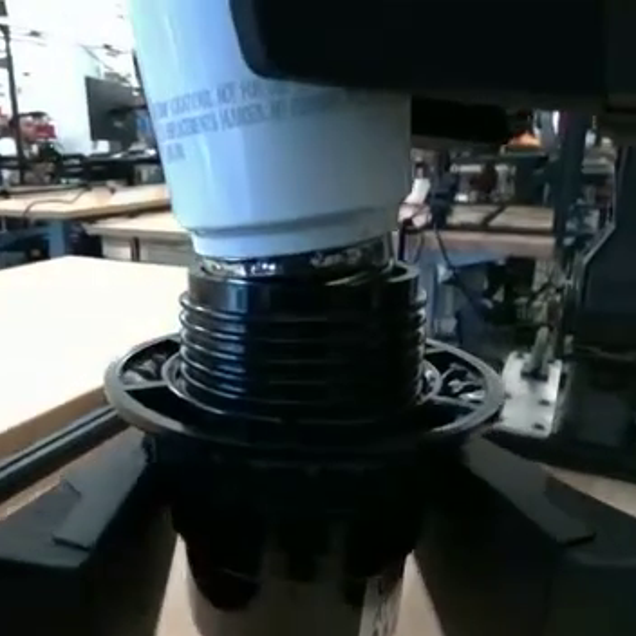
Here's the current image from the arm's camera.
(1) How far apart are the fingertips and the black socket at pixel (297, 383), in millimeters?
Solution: Distance is 37 mm.
